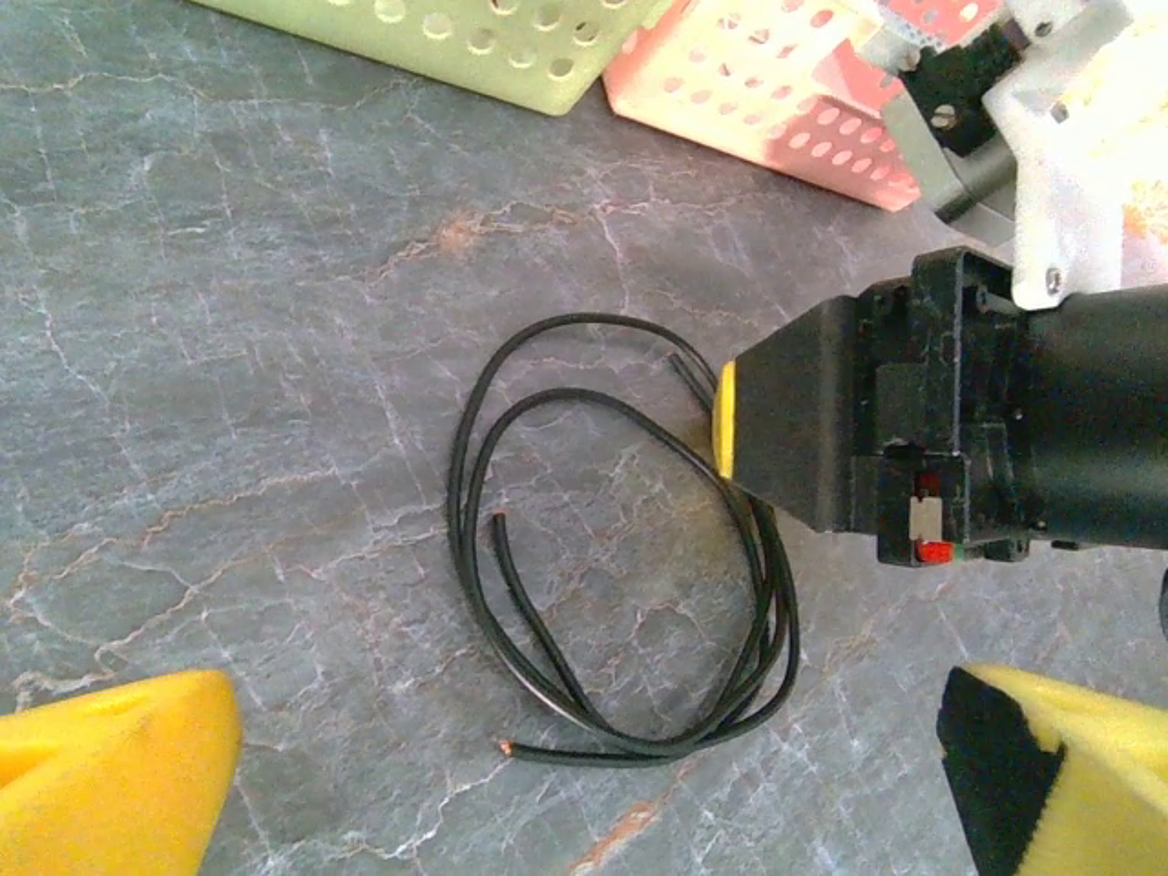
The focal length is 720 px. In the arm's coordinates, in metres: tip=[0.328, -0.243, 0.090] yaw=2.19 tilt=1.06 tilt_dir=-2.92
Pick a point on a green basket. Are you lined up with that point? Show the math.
Green basket: at (530, 53)
Where the gripper would land, going straight down: (381, 749)
Offset right in the picture ~ 0.012 m
Offset up in the picture ~ 0.204 m
Picture right, in the arm's axes = (cos(yaw), sin(yaw)) = (cos(2.19), sin(2.19)) = (-0.580, 0.814)
Picture up, in the arm's axes = (-sin(yaw), cos(yaw)) = (-0.814, -0.580)
Move = offset right * picture right + offset up * picture up = 0.012 * (-0.580, 0.814) + 0.204 * (-0.814, -0.580) = (-0.173, -0.109) m
Goal = tip + move = (0.328, -0.243) + (-0.173, -0.109) = (0.155, -0.352) m
Distance to move = sqrt((-0.173)**2 + (-0.109)**2) = 0.204 m
Lined up (within 0.02 m)? 0.204 >= 0.02, so no
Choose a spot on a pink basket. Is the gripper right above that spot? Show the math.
Pink basket: at (763, 83)
Where the gripper would land, going straight down: (381, 749)
Offset right in the picture ~ 0.103 m
Offset up in the picture ~ 0.234 m
Picture right, in the arm's axes = (cos(yaw), sin(yaw)) = (cos(2.19), sin(2.19)) = (-0.580, 0.814)
Picture up, in the arm's axes = (-sin(yaw), cos(yaw)) = (-0.814, -0.580)
Move = offset right * picture right + offset up * picture up = 0.103 * (-0.580, 0.814) + 0.234 * (-0.814, -0.580) = (-0.250, -0.052) m
Goal = tip + move = (0.328, -0.243) + (-0.250, -0.052) = (0.078, -0.295) m
Distance to move = sqrt((-0.250)**2 + (-0.052)**2) = 0.255 m
Lined up (within 0.02 m)? 0.255 >= 0.02, so no
